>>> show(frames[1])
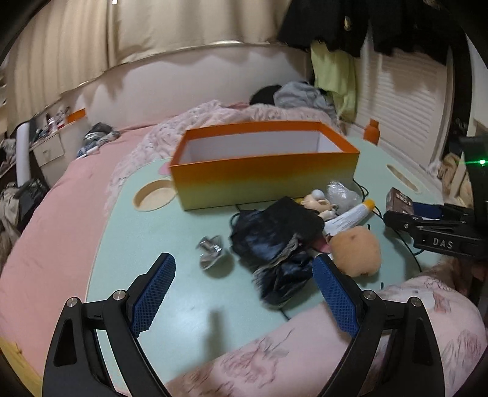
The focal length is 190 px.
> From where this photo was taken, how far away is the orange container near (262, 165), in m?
0.205
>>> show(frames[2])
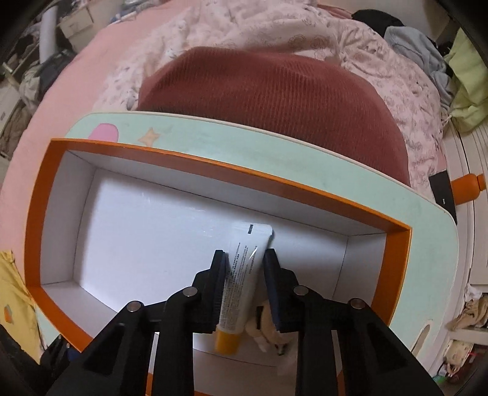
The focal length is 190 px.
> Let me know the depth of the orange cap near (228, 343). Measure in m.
0.108
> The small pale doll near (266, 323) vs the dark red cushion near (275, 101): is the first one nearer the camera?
Yes
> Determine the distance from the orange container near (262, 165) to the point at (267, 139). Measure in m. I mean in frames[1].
0.130
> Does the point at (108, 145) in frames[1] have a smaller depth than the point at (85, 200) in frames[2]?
No
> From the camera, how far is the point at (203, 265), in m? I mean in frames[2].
0.125
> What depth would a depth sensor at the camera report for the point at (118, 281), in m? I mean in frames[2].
0.123
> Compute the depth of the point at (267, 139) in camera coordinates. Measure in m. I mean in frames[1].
0.313
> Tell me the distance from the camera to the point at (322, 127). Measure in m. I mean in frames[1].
0.294
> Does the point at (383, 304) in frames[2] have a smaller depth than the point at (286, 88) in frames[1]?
Yes
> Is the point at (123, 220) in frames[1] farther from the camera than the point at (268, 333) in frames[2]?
Yes
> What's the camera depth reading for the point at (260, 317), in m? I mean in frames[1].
0.138
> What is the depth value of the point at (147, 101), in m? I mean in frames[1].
1.136
